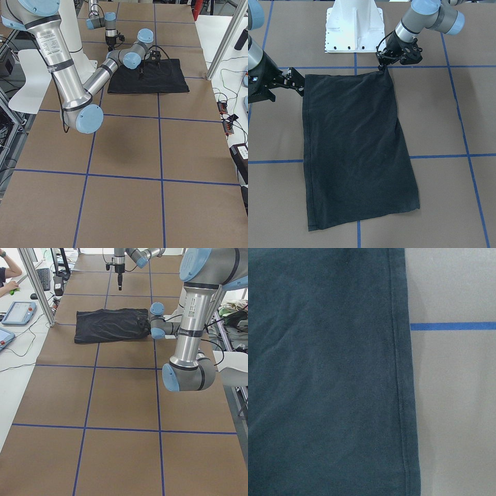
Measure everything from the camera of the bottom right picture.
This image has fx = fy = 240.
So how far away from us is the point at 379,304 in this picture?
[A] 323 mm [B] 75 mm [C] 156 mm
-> [A] 323 mm
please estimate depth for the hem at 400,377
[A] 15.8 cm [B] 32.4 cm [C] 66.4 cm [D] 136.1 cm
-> [B] 32.4 cm
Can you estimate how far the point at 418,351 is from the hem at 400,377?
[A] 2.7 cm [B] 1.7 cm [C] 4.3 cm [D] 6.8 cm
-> [C] 4.3 cm
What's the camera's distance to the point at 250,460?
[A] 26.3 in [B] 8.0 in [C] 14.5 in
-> [C] 14.5 in
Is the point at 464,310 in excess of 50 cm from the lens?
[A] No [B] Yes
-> [A] No
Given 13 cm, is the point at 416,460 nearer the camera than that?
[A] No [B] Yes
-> [A] No
